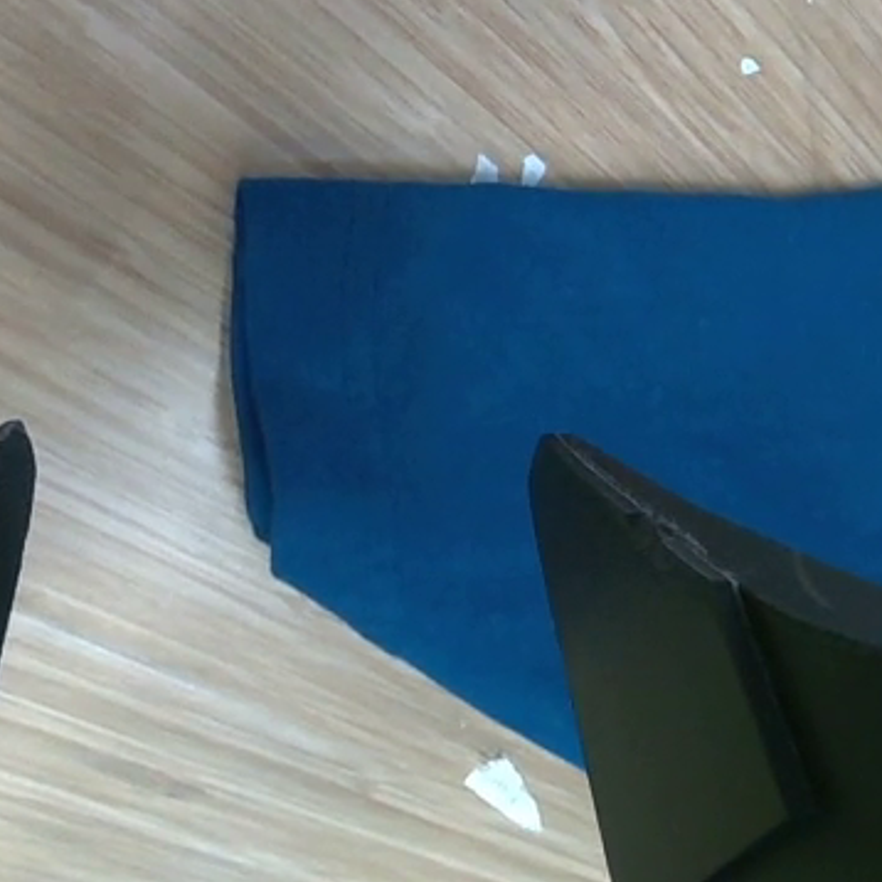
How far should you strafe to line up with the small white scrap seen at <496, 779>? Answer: 5.1 centimetres right
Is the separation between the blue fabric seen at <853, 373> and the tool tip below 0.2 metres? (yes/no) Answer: yes
